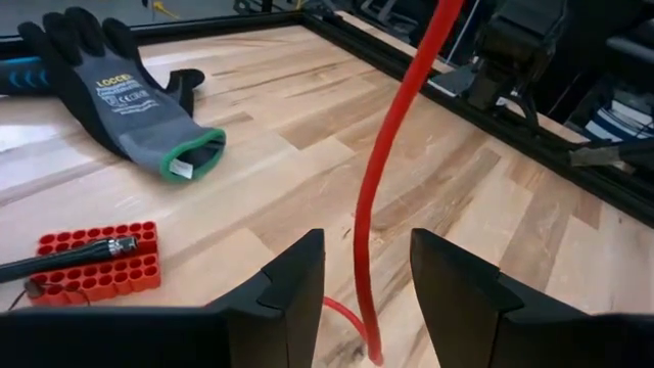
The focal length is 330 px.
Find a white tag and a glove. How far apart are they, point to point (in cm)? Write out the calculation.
White tag: at (180, 168), depth: about 27.5 cm
Glove: at (133, 118), depth: about 30.4 cm
Difference across the image: about 7.5 cm
Depth difference = 30.4 - 27.5 = 2.9 cm
Straight-line distance = sqrt(difference across the image^2 + depth difference^2) = sqrt(7.5^2 + 2.9^2) = 8.0 cm
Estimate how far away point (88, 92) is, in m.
0.293
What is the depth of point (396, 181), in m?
0.358
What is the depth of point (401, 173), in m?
0.369
